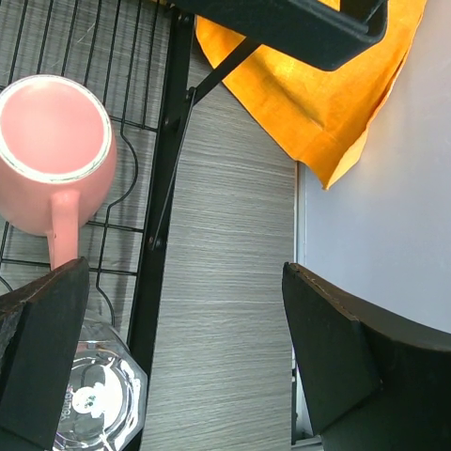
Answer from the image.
- lateral correction for the dish rack at (x=163, y=187) (metres): left: 0.019
- camera range to the dish rack at (x=163, y=187) (metres): 0.282
